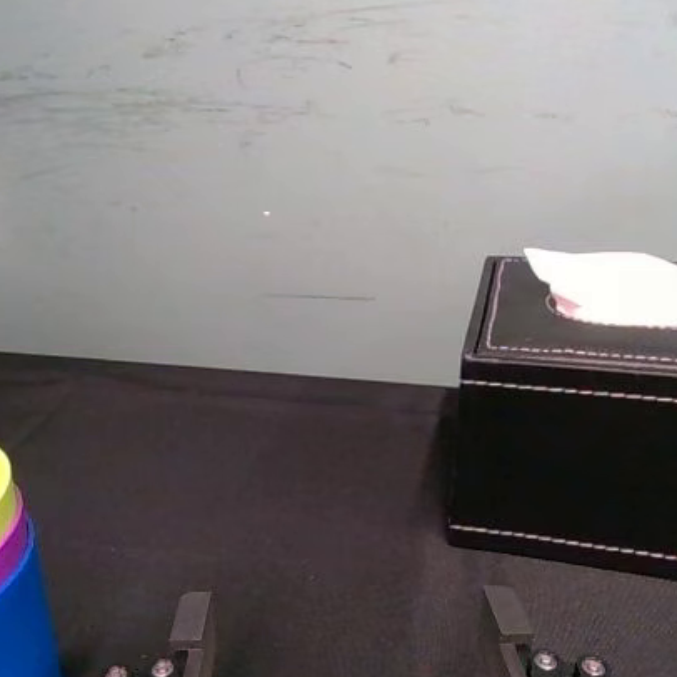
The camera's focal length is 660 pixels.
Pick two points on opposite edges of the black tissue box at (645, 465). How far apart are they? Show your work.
Real span ≈ 10.1 cm
Edge pixels: (629, 570), (667, 330)
Span in pixels = √((667 − 629)² + (570 − 330)²) = 243 px
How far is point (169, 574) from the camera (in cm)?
29.3
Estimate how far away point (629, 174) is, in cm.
56.1
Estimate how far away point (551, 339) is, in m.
0.258
